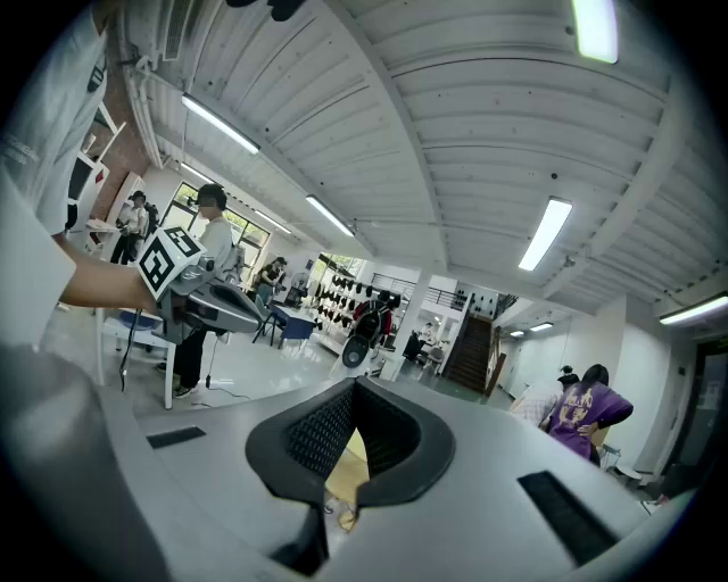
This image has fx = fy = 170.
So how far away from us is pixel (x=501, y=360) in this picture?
Depth: 148.7 in.
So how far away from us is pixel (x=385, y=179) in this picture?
Depth: 79.1 in.
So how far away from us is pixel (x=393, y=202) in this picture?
Depth: 96.3 in.
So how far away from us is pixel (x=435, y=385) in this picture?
Depth: 133.5 in.
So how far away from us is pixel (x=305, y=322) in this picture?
Depth: 123.8 in.
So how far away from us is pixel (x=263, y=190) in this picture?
Depth: 132.2 in.
